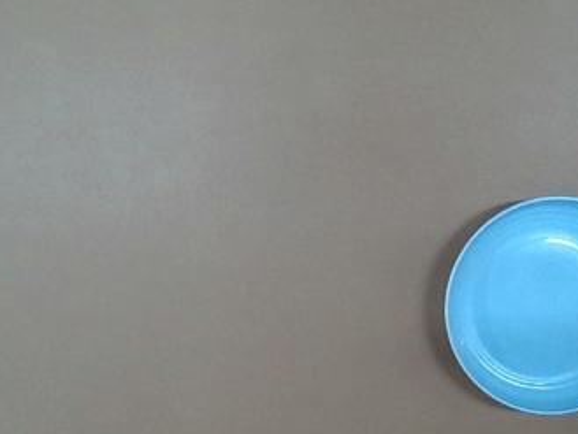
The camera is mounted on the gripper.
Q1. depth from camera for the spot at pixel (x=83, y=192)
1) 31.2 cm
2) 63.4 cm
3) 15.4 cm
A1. 2) 63.4 cm

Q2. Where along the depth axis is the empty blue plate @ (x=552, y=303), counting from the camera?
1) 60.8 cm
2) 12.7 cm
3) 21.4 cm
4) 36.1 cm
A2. 1) 60.8 cm

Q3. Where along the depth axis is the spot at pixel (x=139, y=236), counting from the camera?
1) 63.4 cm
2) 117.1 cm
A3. 1) 63.4 cm

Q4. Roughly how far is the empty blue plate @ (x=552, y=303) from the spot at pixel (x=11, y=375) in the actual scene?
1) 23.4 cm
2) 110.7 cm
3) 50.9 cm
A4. 3) 50.9 cm

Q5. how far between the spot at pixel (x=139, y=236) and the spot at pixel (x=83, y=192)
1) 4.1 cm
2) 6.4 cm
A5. 2) 6.4 cm

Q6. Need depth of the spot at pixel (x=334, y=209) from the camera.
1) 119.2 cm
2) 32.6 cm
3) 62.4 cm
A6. 3) 62.4 cm

